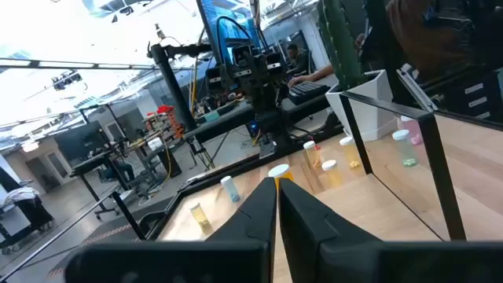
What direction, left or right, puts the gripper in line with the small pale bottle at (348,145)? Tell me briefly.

Right, that's it.

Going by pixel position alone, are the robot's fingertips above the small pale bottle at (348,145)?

No.

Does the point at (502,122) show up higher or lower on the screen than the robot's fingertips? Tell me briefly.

The point at (502,122) is higher in the camera image.

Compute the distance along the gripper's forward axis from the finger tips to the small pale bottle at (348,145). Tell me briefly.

Still 15 inches.

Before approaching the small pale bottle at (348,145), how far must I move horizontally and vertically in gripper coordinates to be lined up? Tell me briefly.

Go 7 inches to the right and 5 inches down.

